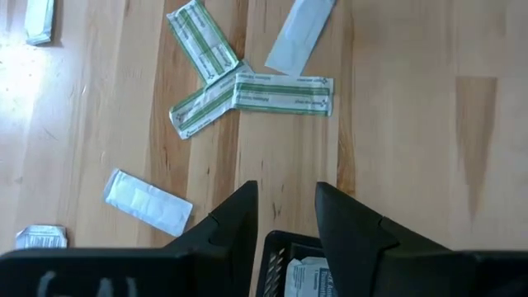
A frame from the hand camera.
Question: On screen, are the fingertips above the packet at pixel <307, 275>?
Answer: Yes.

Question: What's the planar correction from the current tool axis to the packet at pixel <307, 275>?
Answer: Go 0.023 m right and 0.114 m down.

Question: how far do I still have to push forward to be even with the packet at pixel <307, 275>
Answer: That'd be 0.073 m.

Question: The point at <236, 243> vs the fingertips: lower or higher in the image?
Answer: In the image, the point at <236, 243> appears lower than the fingertips.

